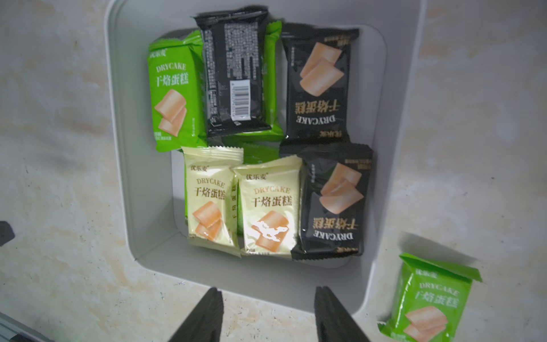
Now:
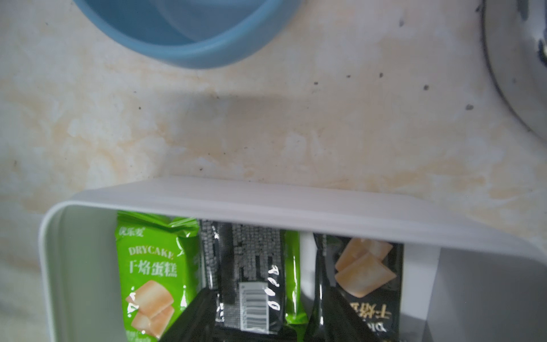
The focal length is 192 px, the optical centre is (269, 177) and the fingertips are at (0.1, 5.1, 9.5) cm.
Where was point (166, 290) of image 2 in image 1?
[181, 95]
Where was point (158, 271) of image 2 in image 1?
[176, 81]
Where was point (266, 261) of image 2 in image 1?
[248, 62]
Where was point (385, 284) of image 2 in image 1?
[336, 82]
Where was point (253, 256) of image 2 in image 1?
[239, 59]
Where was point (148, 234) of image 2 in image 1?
[169, 53]
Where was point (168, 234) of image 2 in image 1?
[182, 50]
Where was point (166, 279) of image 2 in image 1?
[181, 87]
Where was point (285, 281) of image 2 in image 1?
[262, 81]
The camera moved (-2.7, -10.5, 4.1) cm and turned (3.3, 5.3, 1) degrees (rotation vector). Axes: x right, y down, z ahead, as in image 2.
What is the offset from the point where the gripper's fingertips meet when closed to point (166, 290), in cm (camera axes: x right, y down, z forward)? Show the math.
Same point in image 1: (181, 95)
Lens distortion: small, but non-square pixels can throw off triangulation
Depth ≈ 10.3 cm
Right of the camera ≈ -5.5 cm
Down from the camera ≈ 5.7 cm
Offset = (right, down, depth) - fingertips = (-5.5, 5.7, 10.3) - (0.1, 5.1, 9.5) = (-5.6, 0.6, 0.8) cm
If I closed now, would that point be between the fingertips? no
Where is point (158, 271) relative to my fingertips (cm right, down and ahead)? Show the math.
Same point in image 1: (176, 81)
Lens distortion: small, but non-square pixels can throw off triangulation
Depth ≈ 10.2 cm
Right of the camera ≈ -5.9 cm
Down from the camera ≈ 4.7 cm
Offset = (right, down, depth) - fingertips = (-5.9, 4.7, 10.2) - (0.1, 5.1, 9.5) = (-6.0, -0.4, 0.7) cm
If I closed now, would that point be between the fingertips? no
